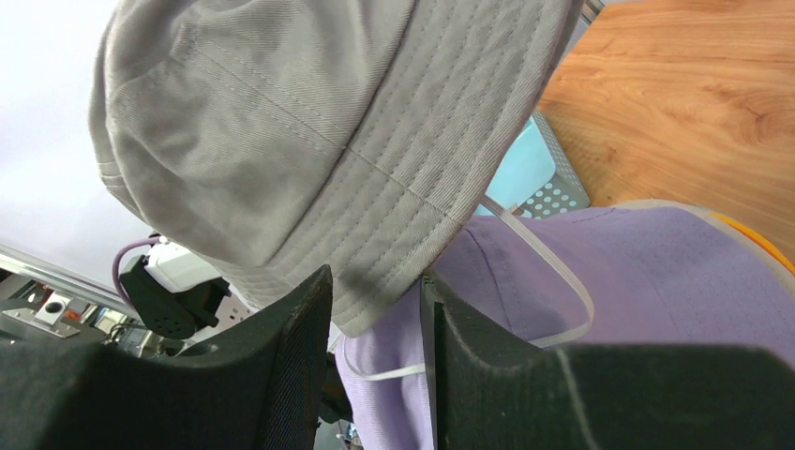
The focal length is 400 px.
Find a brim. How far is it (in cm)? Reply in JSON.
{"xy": [481, 49], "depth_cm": 12.5}
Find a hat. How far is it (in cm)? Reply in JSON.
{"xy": [307, 122], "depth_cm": 13.9}
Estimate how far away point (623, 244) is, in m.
0.208
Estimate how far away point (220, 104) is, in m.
0.148
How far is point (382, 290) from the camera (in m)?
0.155
